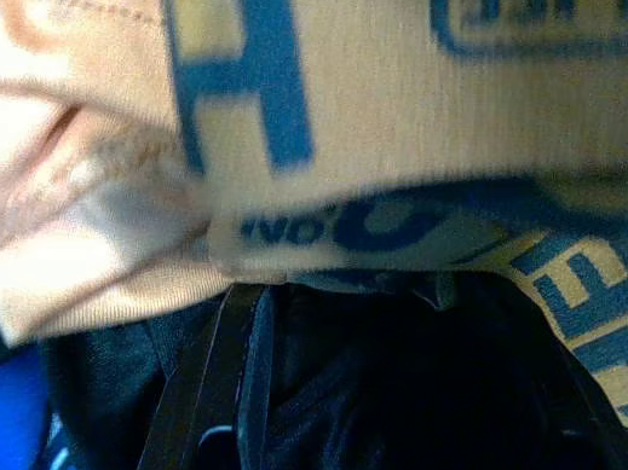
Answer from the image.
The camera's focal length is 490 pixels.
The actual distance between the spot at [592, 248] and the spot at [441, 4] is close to 5.9 cm.
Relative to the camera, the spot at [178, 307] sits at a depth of 8.9 cm.
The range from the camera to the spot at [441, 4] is 5.5 cm.
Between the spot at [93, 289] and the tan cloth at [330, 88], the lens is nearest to the tan cloth at [330, 88].
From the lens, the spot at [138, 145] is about 8.2 cm away.
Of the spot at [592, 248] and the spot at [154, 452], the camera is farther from the spot at [592, 248].
